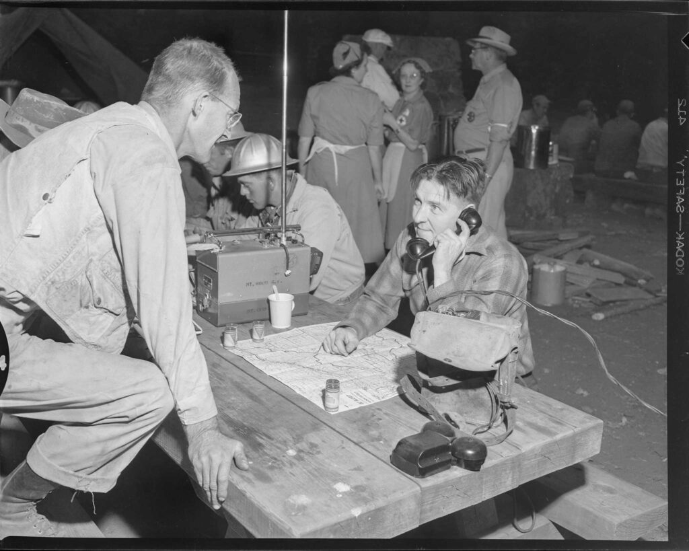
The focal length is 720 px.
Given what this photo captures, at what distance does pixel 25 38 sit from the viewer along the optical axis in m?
5.23

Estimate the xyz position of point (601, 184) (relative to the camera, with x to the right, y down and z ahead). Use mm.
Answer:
(4339, -1547, 12211)

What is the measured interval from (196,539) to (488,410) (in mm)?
950

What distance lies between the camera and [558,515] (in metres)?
2.72

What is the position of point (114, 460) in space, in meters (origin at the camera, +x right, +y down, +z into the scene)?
(-0.73, 0.58, 2.28)

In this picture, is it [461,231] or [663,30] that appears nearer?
[461,231]

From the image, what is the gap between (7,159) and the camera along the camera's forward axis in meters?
2.26

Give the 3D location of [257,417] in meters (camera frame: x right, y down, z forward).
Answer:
(-0.28, 0.45, 2.29)

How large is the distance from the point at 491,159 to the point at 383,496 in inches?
180

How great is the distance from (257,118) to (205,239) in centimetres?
502

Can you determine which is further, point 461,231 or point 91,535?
point 461,231

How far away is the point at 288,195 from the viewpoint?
4.28 meters

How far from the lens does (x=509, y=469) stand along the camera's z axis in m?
2.10

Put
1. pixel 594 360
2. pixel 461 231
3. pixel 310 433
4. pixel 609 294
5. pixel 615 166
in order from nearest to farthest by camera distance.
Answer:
pixel 310 433, pixel 461 231, pixel 594 360, pixel 609 294, pixel 615 166

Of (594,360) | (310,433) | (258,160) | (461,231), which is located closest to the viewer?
(310,433)

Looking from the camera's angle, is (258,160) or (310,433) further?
(258,160)

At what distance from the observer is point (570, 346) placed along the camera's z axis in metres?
5.79

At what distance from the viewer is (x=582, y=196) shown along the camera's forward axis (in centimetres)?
1261

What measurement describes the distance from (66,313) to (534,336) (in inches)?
178

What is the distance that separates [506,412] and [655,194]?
400 inches

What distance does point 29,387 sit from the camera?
2160 mm

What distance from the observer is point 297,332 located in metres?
3.14

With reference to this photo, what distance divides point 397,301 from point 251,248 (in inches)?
28.1
